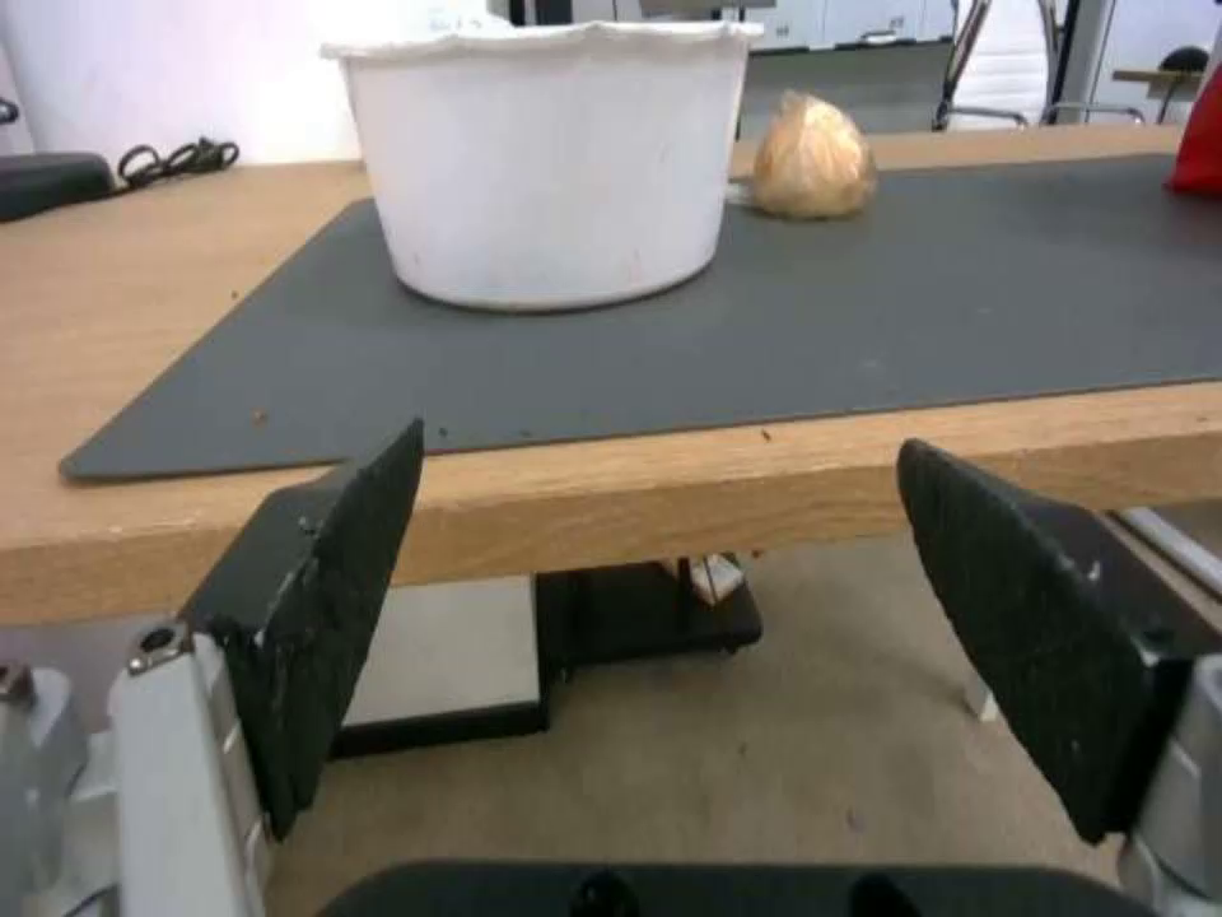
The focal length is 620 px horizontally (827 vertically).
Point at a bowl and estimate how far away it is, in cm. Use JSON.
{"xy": [542, 159], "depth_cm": 27.1}
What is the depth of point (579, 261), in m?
0.297
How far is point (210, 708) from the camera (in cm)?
7.2
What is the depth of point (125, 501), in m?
0.198
